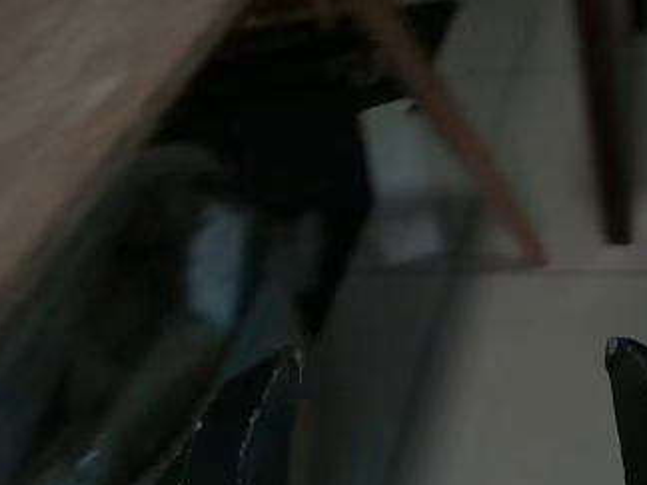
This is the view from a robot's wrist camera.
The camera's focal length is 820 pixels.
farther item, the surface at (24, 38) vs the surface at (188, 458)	The surface at (24, 38)
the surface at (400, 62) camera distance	0.870 m
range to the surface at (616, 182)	1.031 m
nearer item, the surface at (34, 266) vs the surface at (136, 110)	The surface at (34, 266)
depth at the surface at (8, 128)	0.429 m
